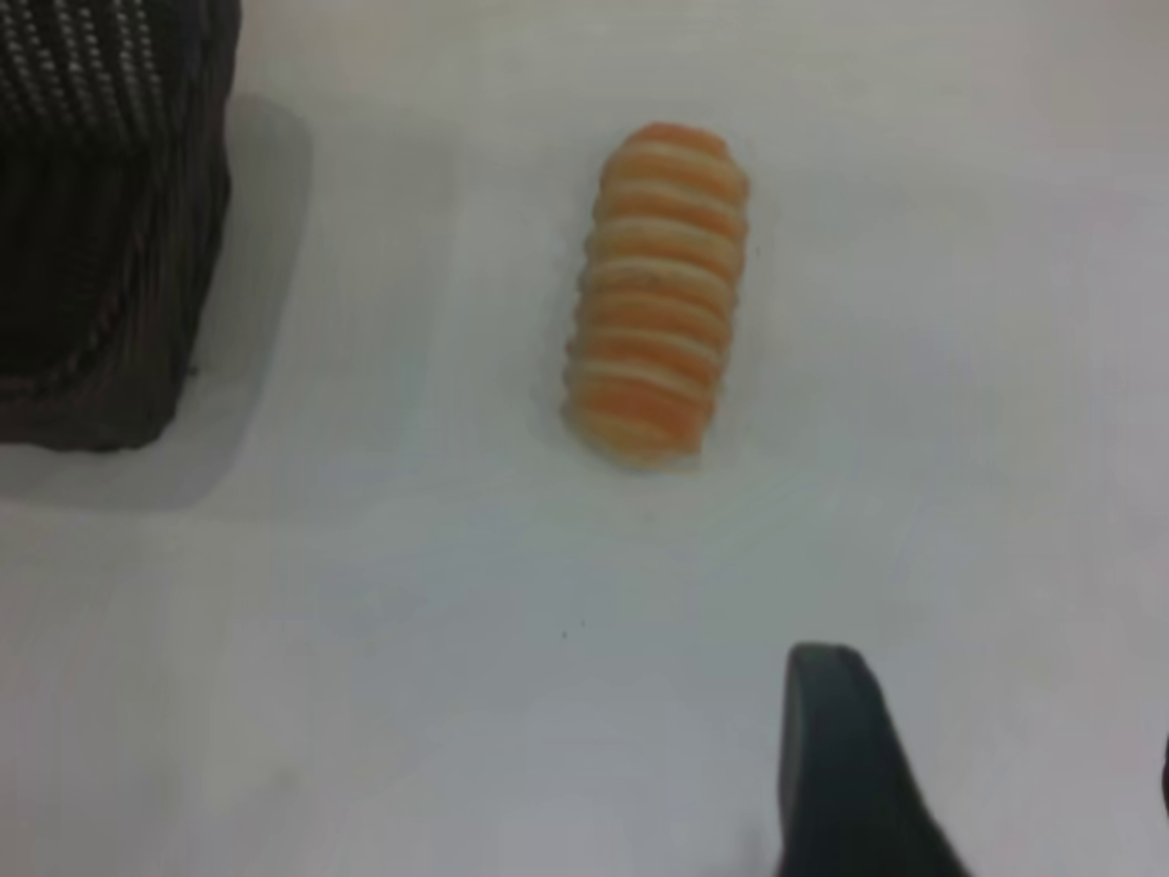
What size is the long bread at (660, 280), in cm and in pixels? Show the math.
Actual span ≈ 14.3 cm
Endpoints: (630, 464), (686, 127)
Apparent span = sqrt((686 - 630)^2 + (464 - 127)^2) = 342 px
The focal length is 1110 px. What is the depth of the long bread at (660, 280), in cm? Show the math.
Depth = focal length * actual span / apparent span = 1110 * 14.3 / 342 = 46.4 cm
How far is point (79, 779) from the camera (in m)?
0.404
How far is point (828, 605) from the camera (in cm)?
41.6
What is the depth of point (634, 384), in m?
0.408
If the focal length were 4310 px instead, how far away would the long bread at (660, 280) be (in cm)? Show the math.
Depth = focal length * actual span / apparent span = 4310 * 14.3 / 342 = 180.2 cm
